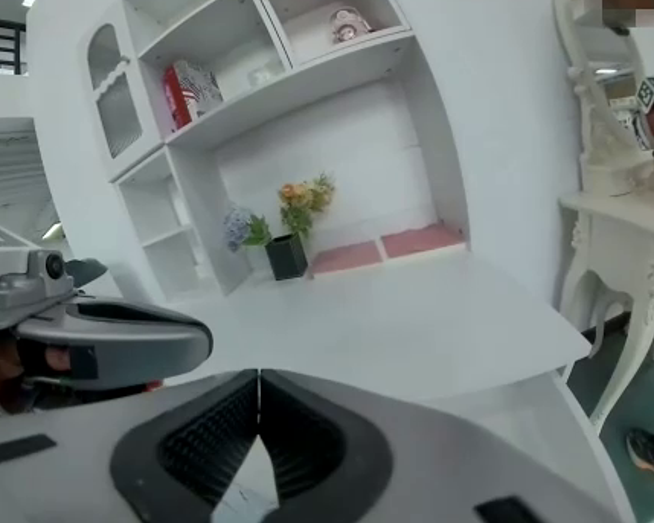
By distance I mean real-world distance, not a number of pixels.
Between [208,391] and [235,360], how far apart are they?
1.063 feet

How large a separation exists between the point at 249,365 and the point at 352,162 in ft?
2.09

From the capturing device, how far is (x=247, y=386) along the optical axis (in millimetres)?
93

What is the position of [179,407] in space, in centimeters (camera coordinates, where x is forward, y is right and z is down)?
(6.1, -4.8, 5.2)

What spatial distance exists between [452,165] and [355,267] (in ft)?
1.10

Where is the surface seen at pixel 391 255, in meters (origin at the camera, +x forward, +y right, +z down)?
(0.610, 0.166, -0.015)

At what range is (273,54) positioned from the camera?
1.901 ft

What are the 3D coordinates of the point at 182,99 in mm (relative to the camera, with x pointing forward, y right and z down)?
(498, -400, -488)

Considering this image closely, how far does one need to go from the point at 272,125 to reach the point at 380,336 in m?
0.70

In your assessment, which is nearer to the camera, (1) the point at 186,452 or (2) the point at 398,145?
(1) the point at 186,452

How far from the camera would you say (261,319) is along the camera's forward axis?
0.48 meters

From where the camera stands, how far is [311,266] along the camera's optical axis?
27.02 inches

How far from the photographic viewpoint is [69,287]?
95 millimetres

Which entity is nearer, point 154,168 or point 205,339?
point 205,339

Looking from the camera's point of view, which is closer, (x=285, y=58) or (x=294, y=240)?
(x=285, y=58)

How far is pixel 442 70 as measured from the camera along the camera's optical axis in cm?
40.5

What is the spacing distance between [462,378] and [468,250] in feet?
1.23

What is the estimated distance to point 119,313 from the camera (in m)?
0.10

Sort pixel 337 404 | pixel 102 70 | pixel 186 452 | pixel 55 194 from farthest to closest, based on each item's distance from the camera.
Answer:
pixel 55 194 > pixel 102 70 > pixel 337 404 > pixel 186 452

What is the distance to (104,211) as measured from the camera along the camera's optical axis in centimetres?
81.8

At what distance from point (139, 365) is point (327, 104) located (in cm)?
79.0

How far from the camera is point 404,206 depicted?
738 mm

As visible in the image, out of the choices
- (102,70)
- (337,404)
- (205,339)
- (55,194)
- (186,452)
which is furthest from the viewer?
(55,194)
